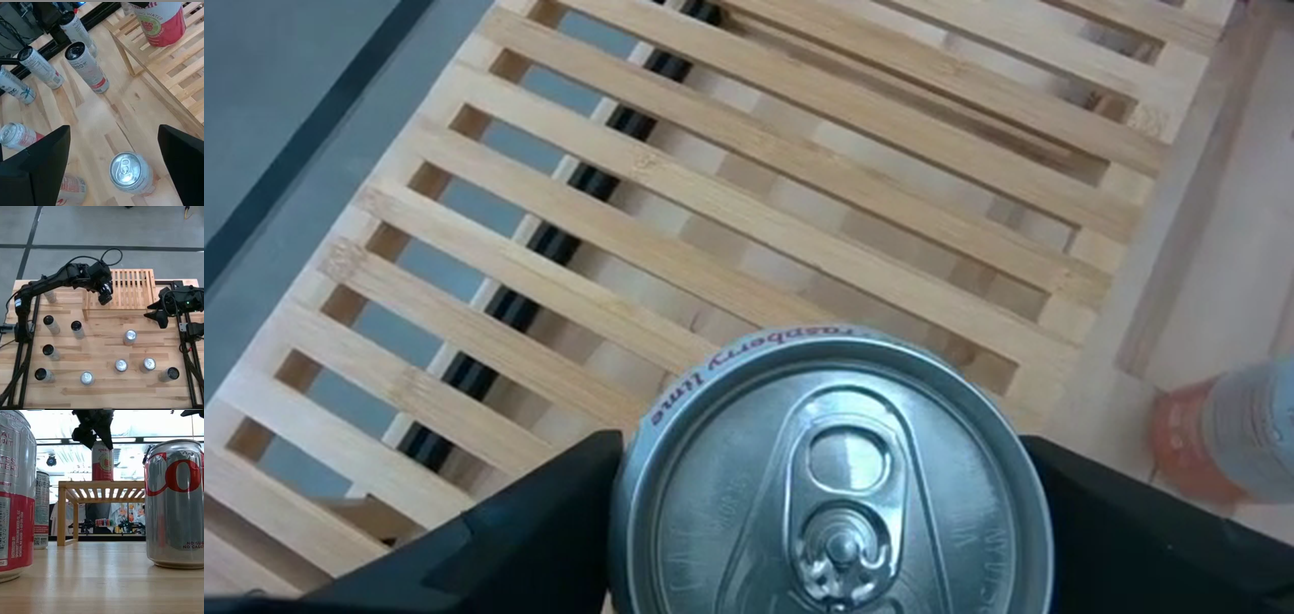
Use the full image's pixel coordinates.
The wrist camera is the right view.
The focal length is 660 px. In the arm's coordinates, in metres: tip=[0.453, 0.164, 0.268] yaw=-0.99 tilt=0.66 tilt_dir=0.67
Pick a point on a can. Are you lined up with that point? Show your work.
Can: at (837, 515)
Spot straight below the gripper: (820, 462)
Offset right in the image ≈ 0.001 m
Offset up in the image ≈ -0.009 m
Image right, in the arm's axes = (cos(yaw), sin(yaw)) = (cos(-0.99), sin(-0.99)) = (0.549, -0.836)
Image up, in the arm's axes = (-sin(yaw), cos(yaw)) = (0.836, 0.549)
Move = offset right × image right + offset up × image up = 0.001 × (0.549, -0.836) + (-0.009) × (0.836, 0.549) = (-0.007, -0.006) m
New position = tip + move = (0.453, 0.164) + (-0.007, -0.006) = (0.446, 0.158) m
Distance to move = √((-0.007)² + (-0.006)²) = 0.009 m
Lined up (within 0.02 m)? 0.009 < 0.02, so yes
